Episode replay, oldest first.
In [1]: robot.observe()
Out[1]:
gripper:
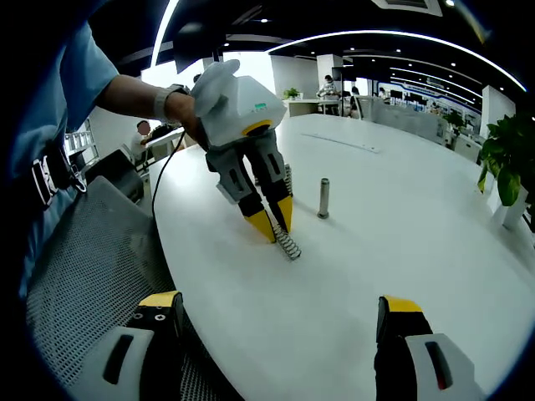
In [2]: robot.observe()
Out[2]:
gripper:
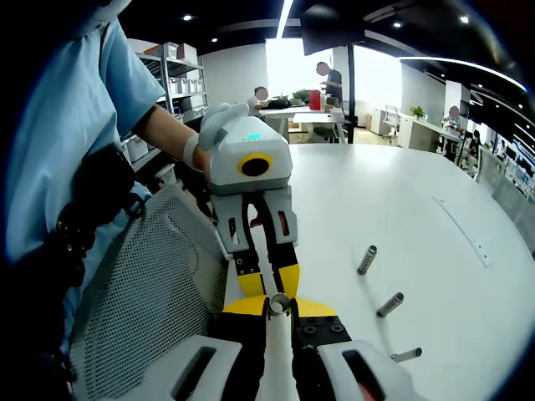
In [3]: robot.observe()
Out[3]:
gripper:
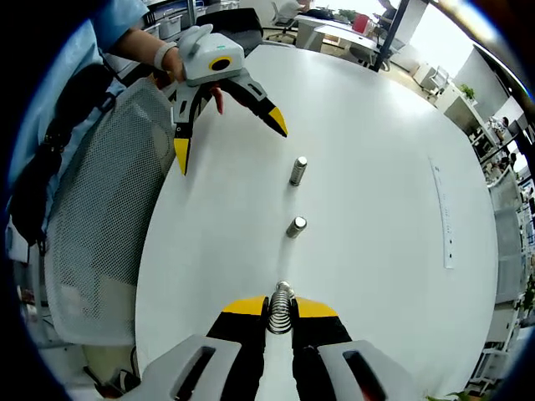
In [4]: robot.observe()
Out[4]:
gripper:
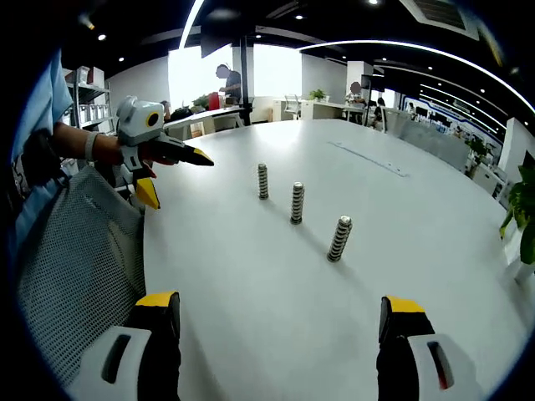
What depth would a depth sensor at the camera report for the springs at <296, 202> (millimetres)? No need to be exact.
It's 231 millimeters away.
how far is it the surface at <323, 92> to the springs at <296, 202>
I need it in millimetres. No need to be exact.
Straight line: 4305 millimeters.
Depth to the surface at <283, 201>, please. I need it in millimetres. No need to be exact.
The surface at <283, 201> sits about 290 millimeters away.
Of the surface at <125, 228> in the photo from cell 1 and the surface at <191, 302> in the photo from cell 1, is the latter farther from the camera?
No
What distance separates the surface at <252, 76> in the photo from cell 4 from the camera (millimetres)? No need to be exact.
That's 3458 millimeters.
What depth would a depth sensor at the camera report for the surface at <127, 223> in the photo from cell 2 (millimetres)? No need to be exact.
It's roughly 169 millimeters from the lens.
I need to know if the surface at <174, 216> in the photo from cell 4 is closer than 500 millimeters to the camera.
Yes
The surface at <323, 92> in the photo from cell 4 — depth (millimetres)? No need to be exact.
I'd estimate 3337 millimeters.
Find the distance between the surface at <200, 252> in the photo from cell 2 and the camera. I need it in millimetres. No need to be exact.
About 275 millimeters.
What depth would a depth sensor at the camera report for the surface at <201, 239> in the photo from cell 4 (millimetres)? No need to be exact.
It's about 225 millimeters away.
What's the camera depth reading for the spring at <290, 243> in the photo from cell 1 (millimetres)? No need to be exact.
About 208 millimeters from the camera.
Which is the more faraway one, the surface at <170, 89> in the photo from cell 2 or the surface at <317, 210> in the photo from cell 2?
The more distant is the surface at <170, 89> in the photo from cell 2.
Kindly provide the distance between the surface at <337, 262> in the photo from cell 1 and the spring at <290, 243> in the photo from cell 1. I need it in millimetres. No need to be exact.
Estimated: 60 millimeters.
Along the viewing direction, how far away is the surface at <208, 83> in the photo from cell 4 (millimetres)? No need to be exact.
The depth is 3165 millimeters.
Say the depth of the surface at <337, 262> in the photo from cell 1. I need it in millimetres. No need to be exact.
It's 189 millimeters away.
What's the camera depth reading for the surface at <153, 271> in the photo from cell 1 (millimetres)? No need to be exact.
Its depth is about 217 millimeters.
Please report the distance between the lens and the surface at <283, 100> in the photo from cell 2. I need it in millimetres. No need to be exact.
Close to 2613 millimeters.
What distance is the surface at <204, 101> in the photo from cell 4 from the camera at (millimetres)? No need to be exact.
Roughly 2842 millimeters.
